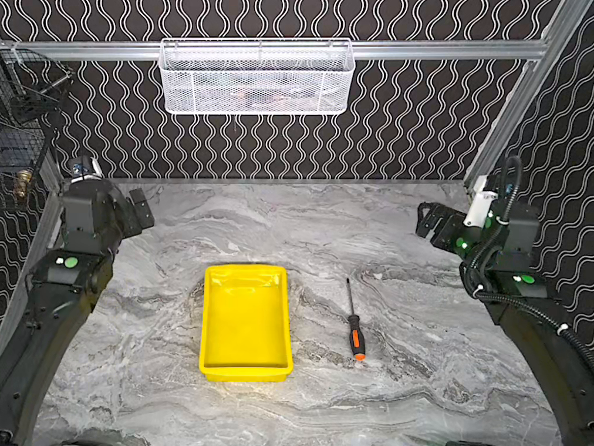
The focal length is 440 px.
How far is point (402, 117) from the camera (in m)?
1.113
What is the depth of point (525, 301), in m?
0.553
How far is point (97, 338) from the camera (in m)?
0.943
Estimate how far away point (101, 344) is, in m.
0.933
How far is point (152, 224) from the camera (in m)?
0.738
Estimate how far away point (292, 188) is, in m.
1.219
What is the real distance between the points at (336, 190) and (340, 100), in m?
0.347
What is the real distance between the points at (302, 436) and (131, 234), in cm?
49.2
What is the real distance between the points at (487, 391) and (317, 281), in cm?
40.1
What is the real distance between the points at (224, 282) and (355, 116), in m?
0.536
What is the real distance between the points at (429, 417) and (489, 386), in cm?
14.8
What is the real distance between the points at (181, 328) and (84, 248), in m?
0.423
